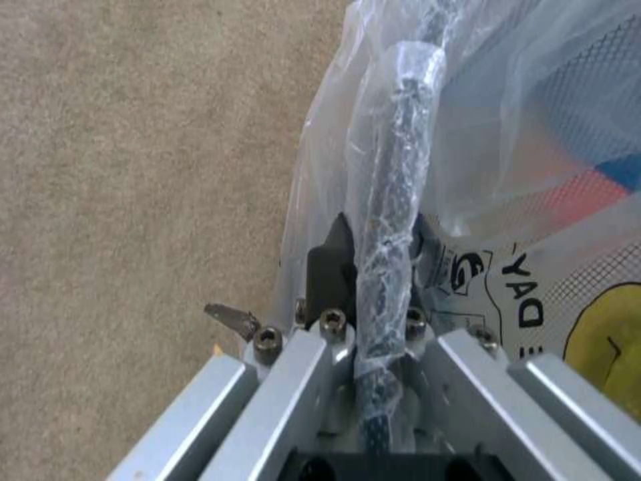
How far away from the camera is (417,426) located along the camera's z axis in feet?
0.327

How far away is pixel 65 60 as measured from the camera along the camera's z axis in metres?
0.360

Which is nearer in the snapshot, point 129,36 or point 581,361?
point 581,361

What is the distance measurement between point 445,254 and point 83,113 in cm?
39.0

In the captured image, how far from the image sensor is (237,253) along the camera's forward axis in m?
0.366

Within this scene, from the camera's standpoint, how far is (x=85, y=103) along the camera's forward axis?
0.357 m

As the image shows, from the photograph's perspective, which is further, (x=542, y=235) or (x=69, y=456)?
(x=69, y=456)

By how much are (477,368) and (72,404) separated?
36.5 cm

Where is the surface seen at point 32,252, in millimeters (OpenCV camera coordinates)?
(-289, 7, 324)

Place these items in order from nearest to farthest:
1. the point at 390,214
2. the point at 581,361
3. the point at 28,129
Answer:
the point at 390,214 → the point at 581,361 → the point at 28,129

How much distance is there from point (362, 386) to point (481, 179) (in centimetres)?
18.0

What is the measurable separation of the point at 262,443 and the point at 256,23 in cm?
43.0

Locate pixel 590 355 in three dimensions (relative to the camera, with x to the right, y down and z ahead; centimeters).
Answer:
(17.1, 5.4, 20.8)

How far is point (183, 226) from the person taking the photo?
0.358m

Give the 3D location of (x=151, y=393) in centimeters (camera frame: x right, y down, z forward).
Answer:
(-16.8, 11.2, 32.3)

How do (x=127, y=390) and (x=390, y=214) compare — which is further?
(x=127, y=390)

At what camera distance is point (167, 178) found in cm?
36.2

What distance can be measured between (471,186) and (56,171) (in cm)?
40.1

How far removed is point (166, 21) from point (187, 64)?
48 mm

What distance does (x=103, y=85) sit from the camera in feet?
1.195

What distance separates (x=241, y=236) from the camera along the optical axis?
14.58 inches

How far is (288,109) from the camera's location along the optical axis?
16.05 inches

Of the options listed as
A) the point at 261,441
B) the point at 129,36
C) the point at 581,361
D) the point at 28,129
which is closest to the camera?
the point at 261,441
